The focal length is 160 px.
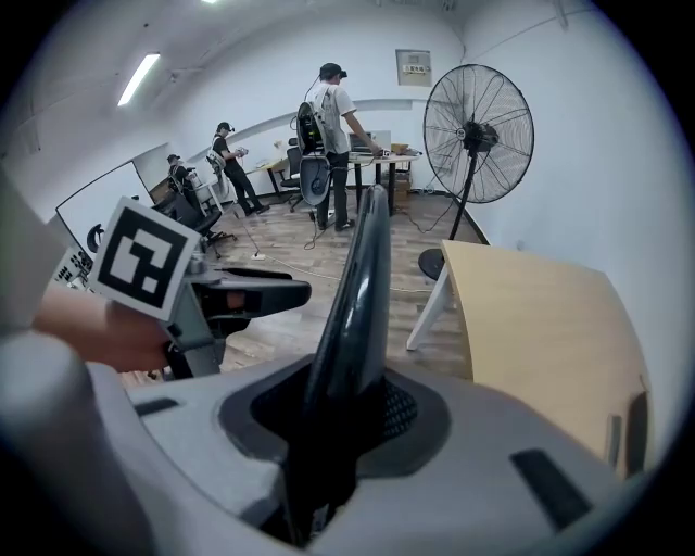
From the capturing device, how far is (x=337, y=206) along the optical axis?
1.720 metres

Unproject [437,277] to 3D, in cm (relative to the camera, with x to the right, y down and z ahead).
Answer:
(83.7, 0.2, 125.1)

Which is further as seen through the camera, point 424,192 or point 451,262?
point 424,192

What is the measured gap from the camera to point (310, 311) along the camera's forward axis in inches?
49.32

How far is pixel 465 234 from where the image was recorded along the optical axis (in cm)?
167.1

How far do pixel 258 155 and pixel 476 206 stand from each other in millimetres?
3834

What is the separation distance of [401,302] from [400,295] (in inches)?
2.32

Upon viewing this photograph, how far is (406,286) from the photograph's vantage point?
4.206ft

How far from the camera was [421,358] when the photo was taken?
2.935 feet

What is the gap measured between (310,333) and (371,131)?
201.1cm

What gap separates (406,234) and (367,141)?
1.054 metres

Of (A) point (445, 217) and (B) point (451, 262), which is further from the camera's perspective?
(A) point (445, 217)

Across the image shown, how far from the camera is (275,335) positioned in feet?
3.759

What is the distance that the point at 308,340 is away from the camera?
108.9 centimetres

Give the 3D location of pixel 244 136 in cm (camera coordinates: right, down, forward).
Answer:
(-183.2, -279.6, 237.2)

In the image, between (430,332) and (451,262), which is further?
(430,332)

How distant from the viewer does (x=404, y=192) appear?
2359 mm
